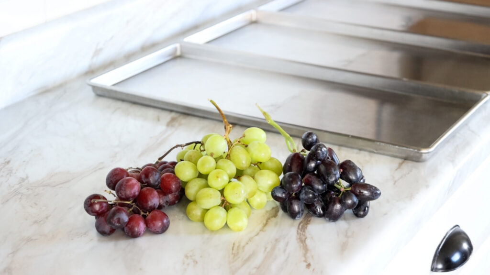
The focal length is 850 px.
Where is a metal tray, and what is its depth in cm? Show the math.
Location: (294, 98)
Edges: (91, 80), (462, 121)
Span in pixels = √((462 − 91)² + (121 − 80)²) = 373 px
Physical span ≈ 48.8 cm
Distance = focal length × physical span ÷ span in pixels = 850 × 48.8 ÷ 373 = 111.2 cm
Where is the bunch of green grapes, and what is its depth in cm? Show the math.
Location: (228, 178)
Edges: (186, 209), (270, 148)
Span in pixels = √((270 − 186)² + (209 − 148)²) = 104 px
Physical span ≈ 9.6 cm
Distance = focal length × physical span ÷ span in pixels = 850 × 9.6 ÷ 104 = 78.5 cm
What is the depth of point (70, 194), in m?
0.850
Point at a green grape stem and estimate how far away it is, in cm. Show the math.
Location: (280, 130)
Edges: (257, 104), (297, 151)
Span in pixels = √((297 − 257)² + (151 − 104)²) = 62 px
Physical span ≈ 6.1 cm
Distance = focal length × physical span ÷ span in pixels = 850 × 6.1 ÷ 62 = 83.6 cm
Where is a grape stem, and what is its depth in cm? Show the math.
Location: (226, 124)
Edges: (213, 100), (230, 148)
Span in pixels = √((230 − 213)² + (148 − 100)²) = 51 px
Physical span ≈ 4.9 cm
Distance = focal length × physical span ÷ span in pixels = 850 × 4.9 ÷ 51 = 81.7 cm
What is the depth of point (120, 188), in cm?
76.0
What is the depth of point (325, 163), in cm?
78.8
